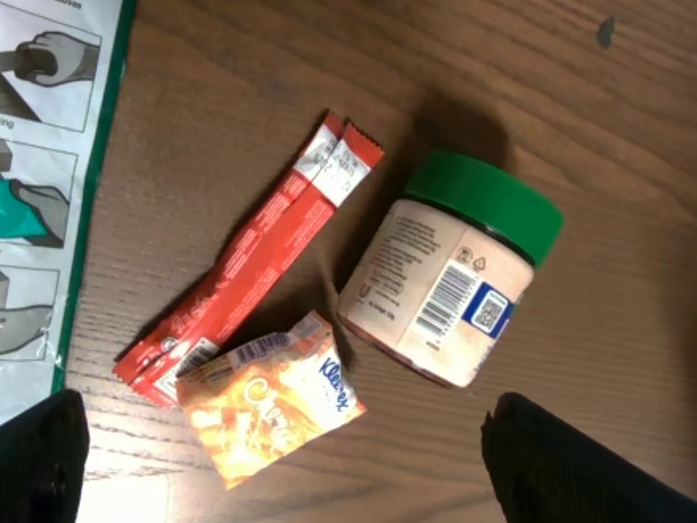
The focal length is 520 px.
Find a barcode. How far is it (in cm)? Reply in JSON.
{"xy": [436, 318], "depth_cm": 20.0}
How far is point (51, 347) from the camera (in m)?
0.212
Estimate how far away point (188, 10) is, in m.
0.217
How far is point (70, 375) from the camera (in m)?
0.230
